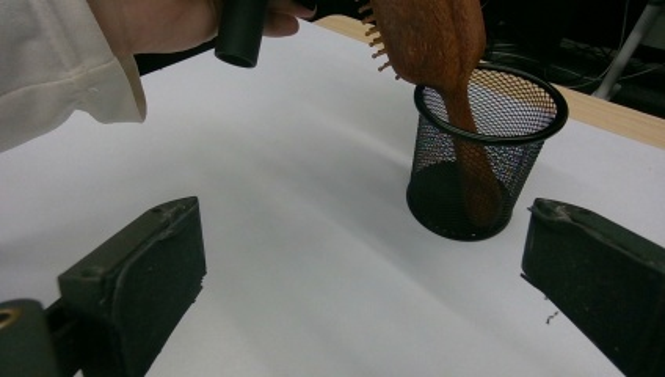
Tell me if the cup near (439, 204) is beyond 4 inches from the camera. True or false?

true

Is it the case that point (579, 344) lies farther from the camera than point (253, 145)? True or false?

false

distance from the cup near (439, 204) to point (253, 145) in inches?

7.7 inches

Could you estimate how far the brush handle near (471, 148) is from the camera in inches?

7.6 inches

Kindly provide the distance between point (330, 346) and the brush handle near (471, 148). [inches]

5.7 inches

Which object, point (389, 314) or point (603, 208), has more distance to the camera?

point (603, 208)

